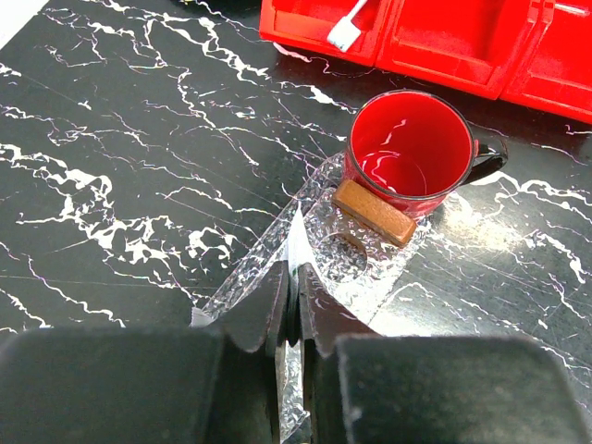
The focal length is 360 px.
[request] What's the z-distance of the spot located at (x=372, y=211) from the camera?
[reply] roughly 9.5 inches
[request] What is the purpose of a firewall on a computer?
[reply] A firewall monitors network traffic and blocks connections that are not permitted by its security rules.
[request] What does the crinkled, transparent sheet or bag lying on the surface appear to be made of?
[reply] Clear plastic
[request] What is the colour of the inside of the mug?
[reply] Red
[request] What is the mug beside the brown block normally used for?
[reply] It is normally used for holding and drinking beverages such as coffee or tea.
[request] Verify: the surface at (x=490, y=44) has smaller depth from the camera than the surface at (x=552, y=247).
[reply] no
